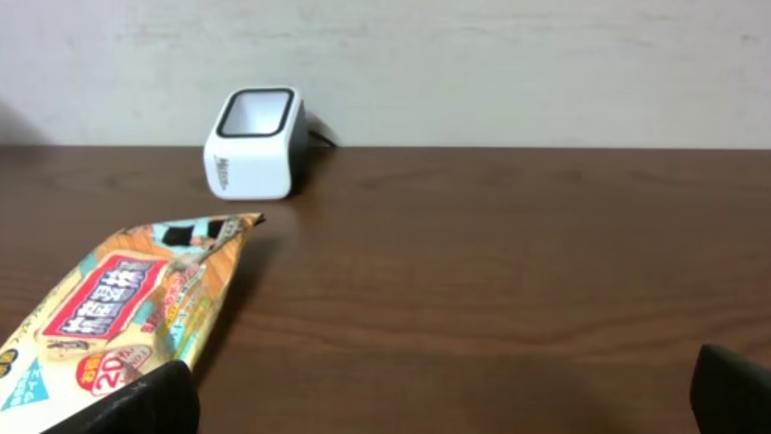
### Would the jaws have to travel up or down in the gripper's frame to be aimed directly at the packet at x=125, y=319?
down

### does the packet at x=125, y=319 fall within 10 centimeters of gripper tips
no

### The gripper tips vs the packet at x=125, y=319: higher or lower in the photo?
lower

